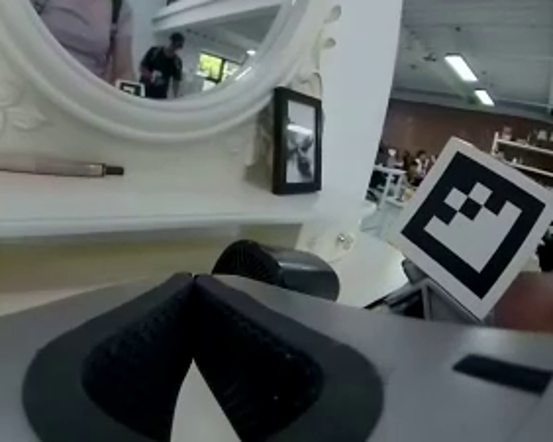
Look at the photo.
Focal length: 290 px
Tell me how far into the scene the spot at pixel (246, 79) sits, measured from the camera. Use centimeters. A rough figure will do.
38 centimeters

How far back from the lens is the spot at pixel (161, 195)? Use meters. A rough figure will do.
0.31 meters

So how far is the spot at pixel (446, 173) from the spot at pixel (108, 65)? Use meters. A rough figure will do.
0.32 meters

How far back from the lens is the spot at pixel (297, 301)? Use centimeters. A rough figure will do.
10 centimeters

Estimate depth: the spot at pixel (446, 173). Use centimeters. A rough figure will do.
16 centimeters

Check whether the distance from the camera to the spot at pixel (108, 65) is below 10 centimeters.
No

